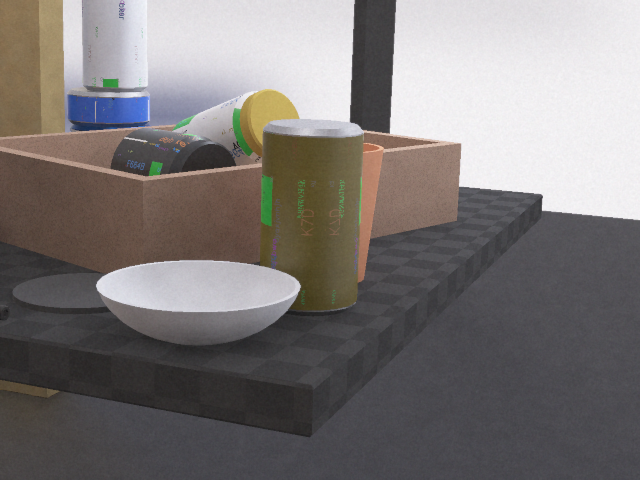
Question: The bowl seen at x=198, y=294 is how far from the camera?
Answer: 27.4 inches.

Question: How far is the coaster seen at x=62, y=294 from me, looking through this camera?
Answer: 28.0 inches.

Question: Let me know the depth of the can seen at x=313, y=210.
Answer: 26.6 inches.

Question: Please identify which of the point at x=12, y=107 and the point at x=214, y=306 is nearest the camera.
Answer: The point at x=214, y=306.

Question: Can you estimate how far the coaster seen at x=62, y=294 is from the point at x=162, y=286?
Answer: 2.9 inches.

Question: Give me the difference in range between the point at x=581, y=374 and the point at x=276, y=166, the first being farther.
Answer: 85.6 inches.

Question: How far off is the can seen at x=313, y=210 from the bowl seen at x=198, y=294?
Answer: 3.7 inches.

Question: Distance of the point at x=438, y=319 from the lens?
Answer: 130.6 inches.

